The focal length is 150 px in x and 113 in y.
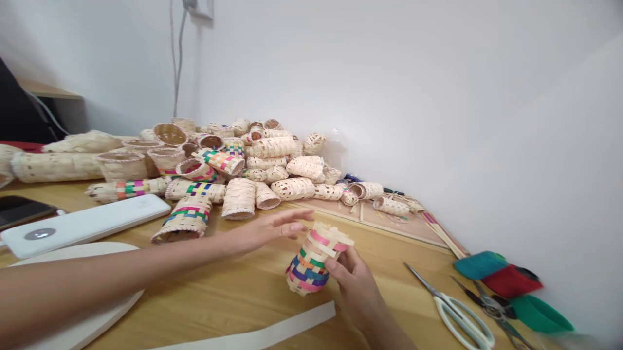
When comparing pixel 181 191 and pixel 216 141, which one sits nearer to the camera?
pixel 181 191

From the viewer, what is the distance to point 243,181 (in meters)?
0.359

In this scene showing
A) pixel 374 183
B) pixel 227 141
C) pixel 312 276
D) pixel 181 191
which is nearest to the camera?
pixel 312 276

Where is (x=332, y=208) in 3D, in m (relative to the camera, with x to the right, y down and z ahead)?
(0.078, 0.144, 0.518)

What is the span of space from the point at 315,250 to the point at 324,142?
553 mm

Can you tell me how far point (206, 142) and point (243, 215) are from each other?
0.346 meters

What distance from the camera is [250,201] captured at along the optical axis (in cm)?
33.6

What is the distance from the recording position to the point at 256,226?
0.210 meters

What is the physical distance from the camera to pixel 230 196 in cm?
33.0

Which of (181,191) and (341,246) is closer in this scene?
(341,246)

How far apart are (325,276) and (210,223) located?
277 mm

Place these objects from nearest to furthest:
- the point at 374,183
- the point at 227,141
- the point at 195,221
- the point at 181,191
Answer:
the point at 195,221 < the point at 181,191 < the point at 227,141 < the point at 374,183

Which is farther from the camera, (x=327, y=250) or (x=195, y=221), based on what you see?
(x=195, y=221)

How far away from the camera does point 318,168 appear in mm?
472

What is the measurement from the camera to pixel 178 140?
481 mm

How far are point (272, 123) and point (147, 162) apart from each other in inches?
16.82

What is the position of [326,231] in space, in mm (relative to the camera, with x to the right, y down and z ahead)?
(24, 105, 219)

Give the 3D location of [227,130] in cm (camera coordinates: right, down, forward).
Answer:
(-27.0, -19.9, 50.7)

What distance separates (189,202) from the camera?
293 mm

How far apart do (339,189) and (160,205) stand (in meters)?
0.450

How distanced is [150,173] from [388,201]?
2.329ft

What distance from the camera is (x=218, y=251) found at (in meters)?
0.186

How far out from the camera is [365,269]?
225 millimetres
